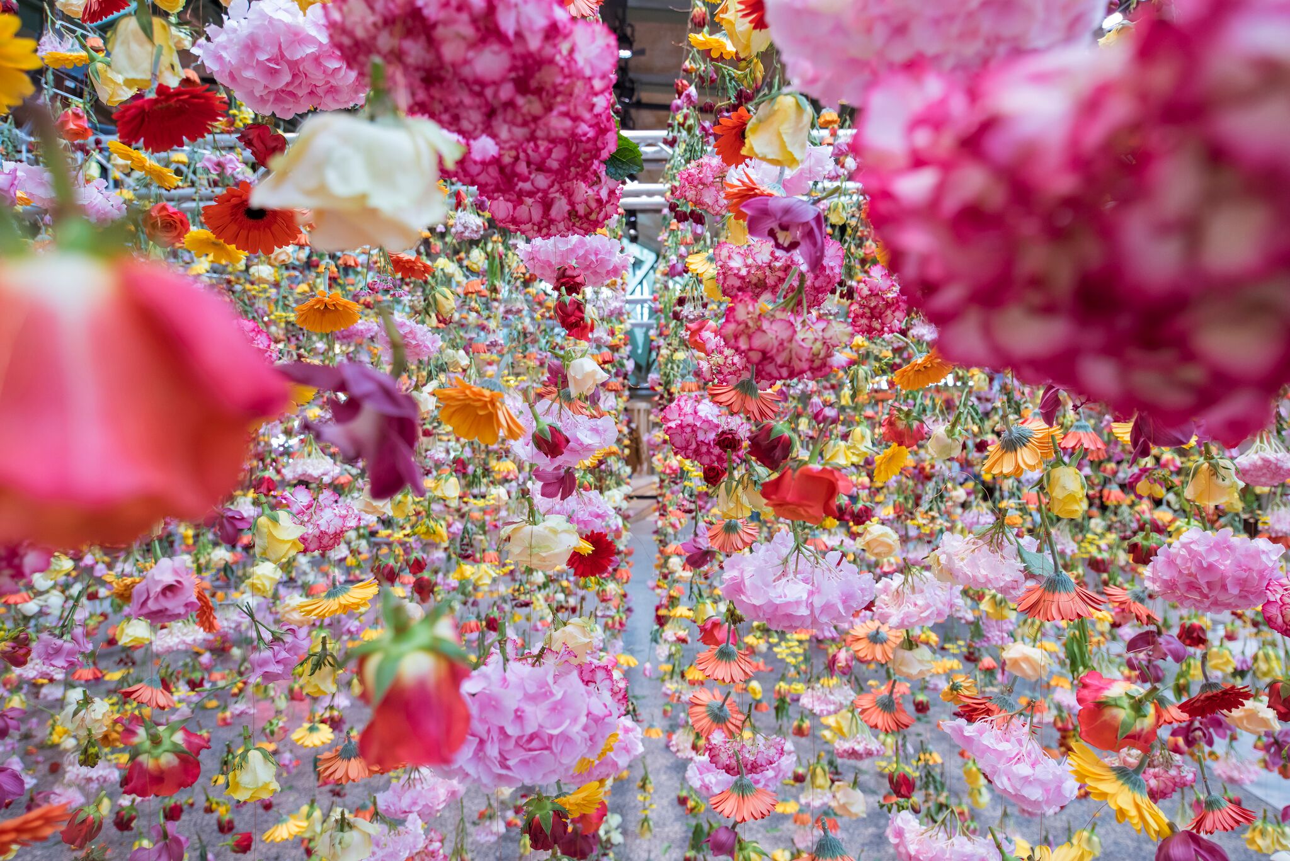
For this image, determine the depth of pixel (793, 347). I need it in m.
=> roughly 0.494 m
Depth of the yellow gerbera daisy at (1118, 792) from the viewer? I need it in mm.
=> roughly 634 mm
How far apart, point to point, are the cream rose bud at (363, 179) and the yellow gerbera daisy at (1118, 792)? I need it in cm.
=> roughly 73.3 cm
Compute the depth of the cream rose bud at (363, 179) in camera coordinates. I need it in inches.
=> roughly 10.6 in
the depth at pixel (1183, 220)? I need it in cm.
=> roughly 20.0 cm
